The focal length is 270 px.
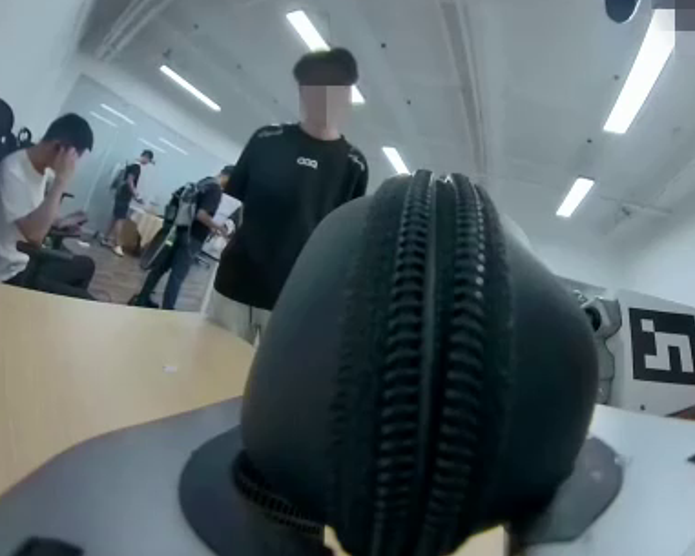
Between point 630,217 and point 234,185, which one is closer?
point 234,185

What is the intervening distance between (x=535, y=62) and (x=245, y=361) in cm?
300.6

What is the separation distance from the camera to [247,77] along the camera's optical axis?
3.559 meters

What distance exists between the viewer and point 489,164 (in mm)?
3519

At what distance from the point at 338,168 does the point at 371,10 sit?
7.390 ft

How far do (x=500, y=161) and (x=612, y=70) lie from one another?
6.779 ft

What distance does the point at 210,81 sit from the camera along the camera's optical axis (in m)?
3.803

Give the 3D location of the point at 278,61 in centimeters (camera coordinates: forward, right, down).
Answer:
(300.4, -102.2, -277.6)

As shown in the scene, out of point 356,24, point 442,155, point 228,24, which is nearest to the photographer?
point 356,24

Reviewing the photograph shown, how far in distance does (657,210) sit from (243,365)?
16.349 feet

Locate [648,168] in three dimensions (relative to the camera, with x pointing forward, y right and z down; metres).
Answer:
(1.877, 3.431, -1.208)

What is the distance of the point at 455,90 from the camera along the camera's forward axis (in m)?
2.477

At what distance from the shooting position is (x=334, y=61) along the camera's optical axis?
0.763 meters

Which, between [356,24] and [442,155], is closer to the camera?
[356,24]

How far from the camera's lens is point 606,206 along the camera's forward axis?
2.961 metres

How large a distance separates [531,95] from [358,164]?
247.8cm

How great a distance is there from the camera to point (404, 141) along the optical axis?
3.864m

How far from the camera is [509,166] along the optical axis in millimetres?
3341

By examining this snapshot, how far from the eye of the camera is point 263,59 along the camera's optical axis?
9.982 feet

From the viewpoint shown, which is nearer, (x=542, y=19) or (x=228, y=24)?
(x=542, y=19)

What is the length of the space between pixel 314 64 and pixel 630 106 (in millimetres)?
2283

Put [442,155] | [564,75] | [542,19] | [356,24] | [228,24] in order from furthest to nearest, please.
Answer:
[442,155]
[228,24]
[356,24]
[564,75]
[542,19]

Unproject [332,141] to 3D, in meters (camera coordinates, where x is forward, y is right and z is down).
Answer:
(0.970, -0.068, -0.511)
